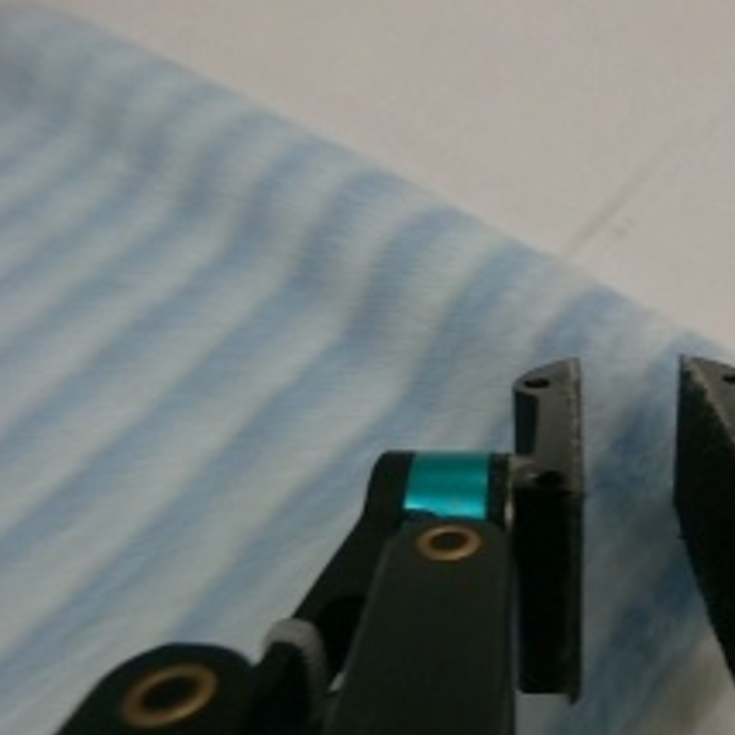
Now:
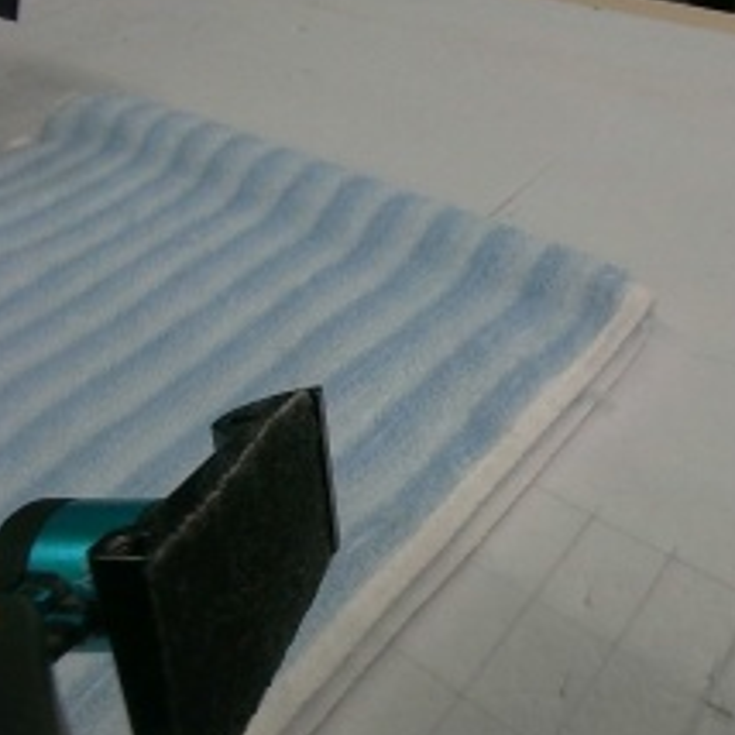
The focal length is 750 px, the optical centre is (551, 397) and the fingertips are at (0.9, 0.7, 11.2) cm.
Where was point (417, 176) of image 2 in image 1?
[455, 170]
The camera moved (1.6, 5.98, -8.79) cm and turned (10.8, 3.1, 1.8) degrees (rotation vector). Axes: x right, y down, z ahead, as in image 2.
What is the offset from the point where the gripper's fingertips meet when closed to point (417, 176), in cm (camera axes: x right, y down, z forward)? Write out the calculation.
Match in image 1: (455, 170)
Lens distortion: small
With the camera's turn undone = (455, 170) rotated by (-10.8, -3.1, -1.8) degrees = (413, 320)
Shift in y = 320 - 176 = 144 px
Pixels from centre = 320 - 397 = -77 px
Depth = (focal length * move down - pixels from centre * move ahead) / shift = (750 * 5.98 - (-77) * (-8.79)) / 144 = (4485 - 676.83) / 144 = 3808.17 / 144 = 26.4 cm
Right of the camera = (x - centre x) * depth / focal length = (417 - 551) * 26.4 / 750 = -4.7 cm
Down from the camera = (y - centre y) * depth / focal length = (176 - 397) * 26.4 / 750 = -7.8 cm
Offset = (right, down, depth) - fingertips = (-4.7, -7.8, 26.4) - (0.9, 0.7, 11.2) = (-5.6, -8.5, 15.2) cm
Is that point where the fingertips would close? no
